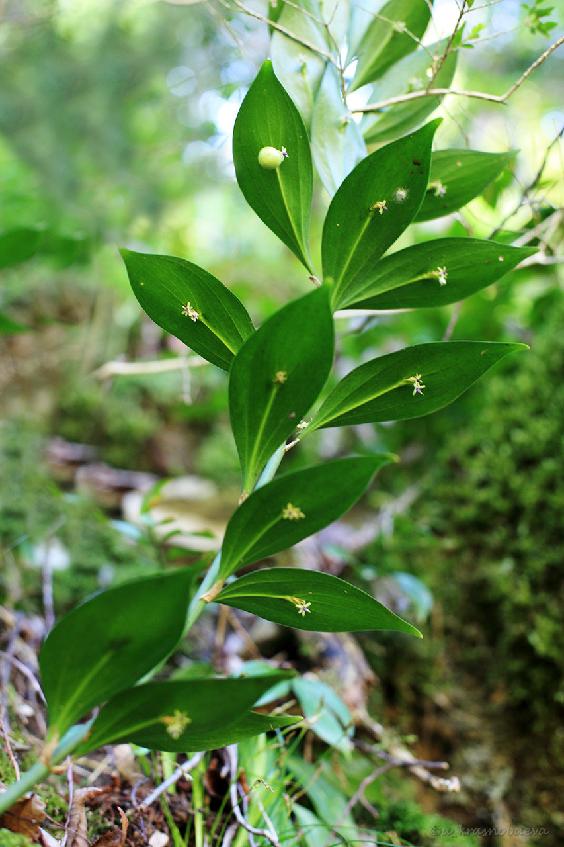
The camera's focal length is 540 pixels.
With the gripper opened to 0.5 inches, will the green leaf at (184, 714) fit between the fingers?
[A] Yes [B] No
B
